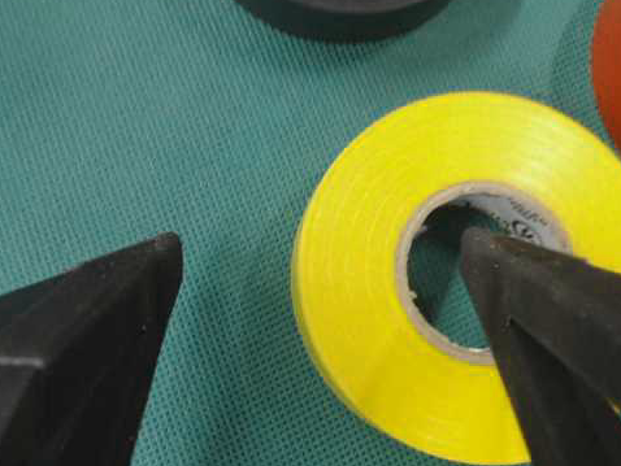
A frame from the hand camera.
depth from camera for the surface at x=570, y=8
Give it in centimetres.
Approx. 20.1 centimetres
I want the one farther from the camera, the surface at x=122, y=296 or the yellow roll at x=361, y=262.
The yellow roll at x=361, y=262
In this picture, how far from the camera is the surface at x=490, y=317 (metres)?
Approx. 0.148 metres
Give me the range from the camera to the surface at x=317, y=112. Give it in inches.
Approx. 7.5 inches
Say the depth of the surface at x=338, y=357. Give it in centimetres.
Approx. 16.2 centimetres
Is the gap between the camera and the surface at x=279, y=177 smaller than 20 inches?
Yes
